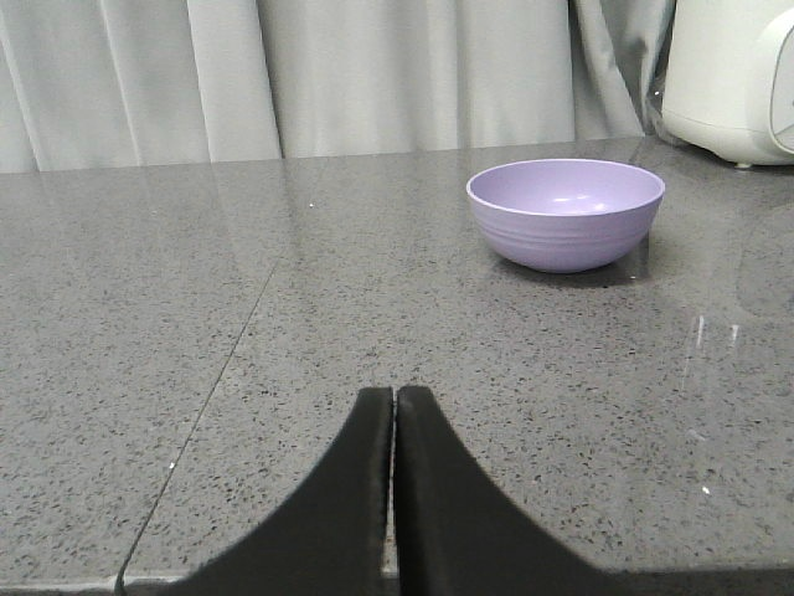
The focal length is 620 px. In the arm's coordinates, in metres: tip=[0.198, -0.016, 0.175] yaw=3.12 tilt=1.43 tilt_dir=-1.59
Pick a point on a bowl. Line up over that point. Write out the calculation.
Bowl: at (558, 216)
Going straight down, the gripper lands: below the image
Gap right in the image ≈ 0.102 m
Gap up in the image ≈ 0.264 m
Image right, in the arm's axes = (cos(yaw), sin(yaw)) = (cos(3.12), sin(3.12)) = (-1.000, 0.022)
Image up, in the arm's axes = (-sin(yaw), cos(yaw)) = (-0.022, -1.000)
Move = gap right · image right + gap up · image up = 0.102 · (-1.000, 0.022) + 0.264 · (-0.022, -1.000) = (-0.108, -0.262) m
New position = tip + move = (0.198, -0.016) + (-0.108, -0.262) = (0.090, -0.278) m
Distance to move = √((-0.108)² + (-0.262)²) = 0.283 m
Already lined up (within 0.02 m)? 0.283 ≥ 0.02, so no
